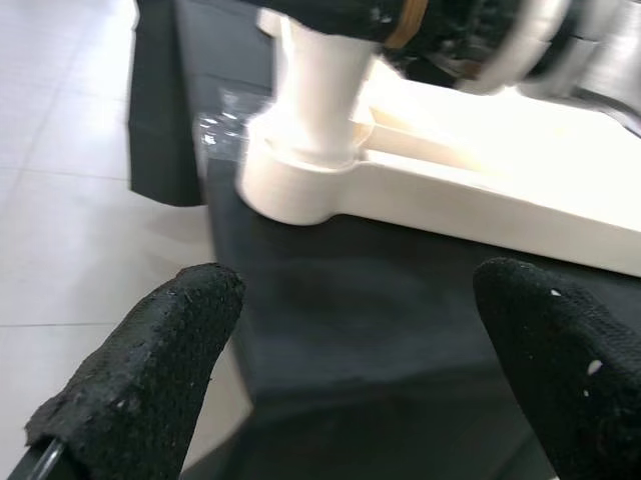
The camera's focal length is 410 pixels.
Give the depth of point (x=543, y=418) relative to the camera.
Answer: Maybe 7.4 centimeters.
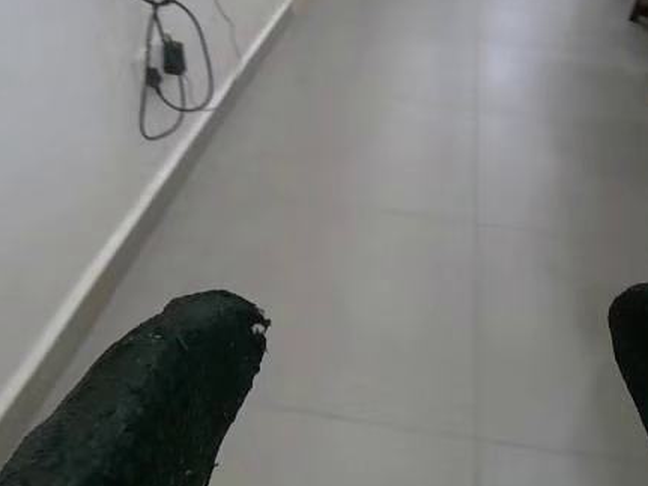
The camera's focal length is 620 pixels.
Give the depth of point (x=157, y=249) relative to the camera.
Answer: Maybe 117.2 centimeters.
